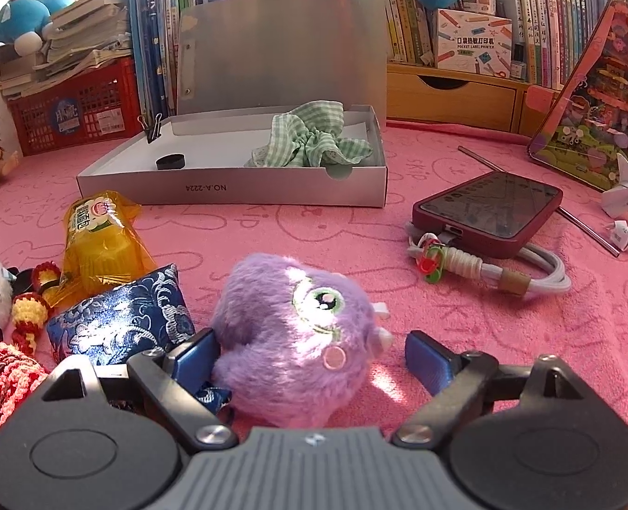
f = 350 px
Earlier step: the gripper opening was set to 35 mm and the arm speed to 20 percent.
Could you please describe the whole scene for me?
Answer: A gripper reaches over a table covered with a pink cloth, with a fluffy purple plush toy between its open jaws. Around it are a blue patterned pouch, an orange-yellow package, a dark red device with a coiled white cable, and an open shallow box holding a green checked cloth. Books, a red basket and a wooden drawer are in the background.
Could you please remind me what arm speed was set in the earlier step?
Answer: The arm speed was set to 20 percent.
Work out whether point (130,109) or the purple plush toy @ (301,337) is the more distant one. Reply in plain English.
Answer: The more distant is point (130,109).
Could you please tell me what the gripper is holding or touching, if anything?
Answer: The jaws are on either side of a purple plush toy, but it isn't clear that they are gripping it.
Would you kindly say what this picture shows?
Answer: The picture shows a gripper with its jaws around a purple plush toy on a pink-covered table cluttered with small items, with books behind them.
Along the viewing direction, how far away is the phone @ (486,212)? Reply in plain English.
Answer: About 217 mm.
